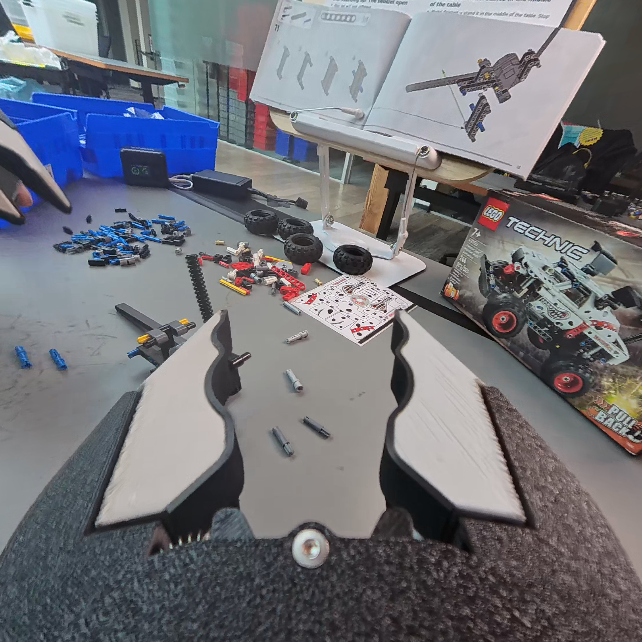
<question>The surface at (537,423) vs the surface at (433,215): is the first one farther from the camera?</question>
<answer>no</answer>
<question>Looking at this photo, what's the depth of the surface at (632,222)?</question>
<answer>1.500 m</answer>
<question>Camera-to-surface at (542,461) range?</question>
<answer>0.069 m</answer>
